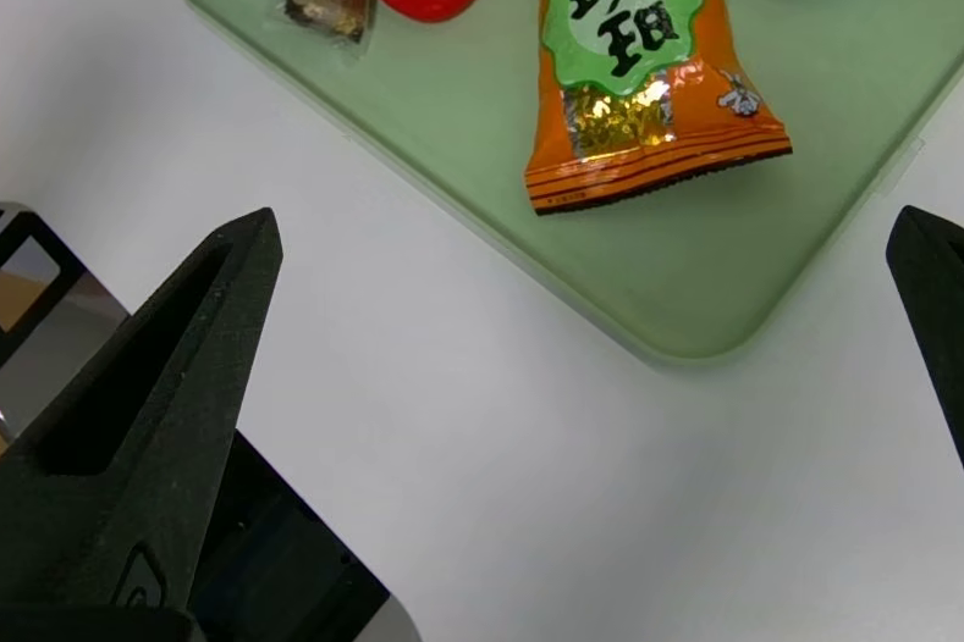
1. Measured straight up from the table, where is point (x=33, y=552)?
~27.0 centimeters
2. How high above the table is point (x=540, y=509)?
~0.0 centimeters
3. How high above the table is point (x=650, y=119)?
~3.3 centimeters
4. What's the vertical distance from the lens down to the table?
~32.7 centimeters
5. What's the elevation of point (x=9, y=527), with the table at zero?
~26.9 centimeters
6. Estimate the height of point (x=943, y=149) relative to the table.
~0.0 centimeters
